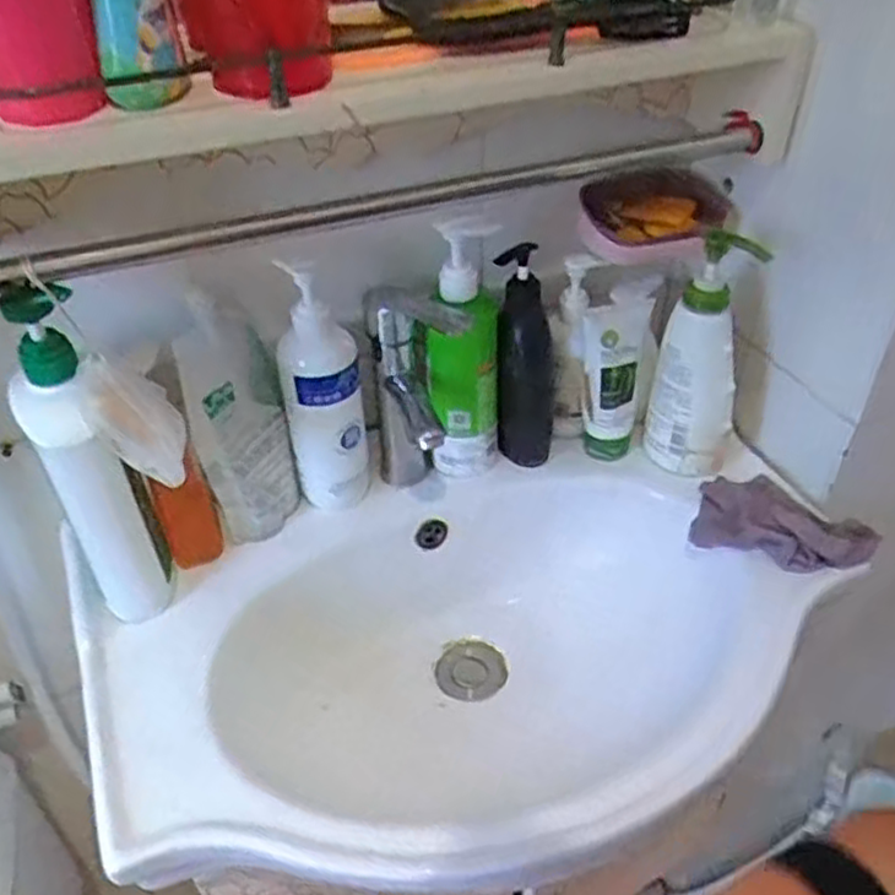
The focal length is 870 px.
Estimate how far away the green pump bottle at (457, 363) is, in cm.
75.5
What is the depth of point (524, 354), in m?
0.763
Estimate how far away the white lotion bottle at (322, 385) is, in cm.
74.1
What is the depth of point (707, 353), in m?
0.728
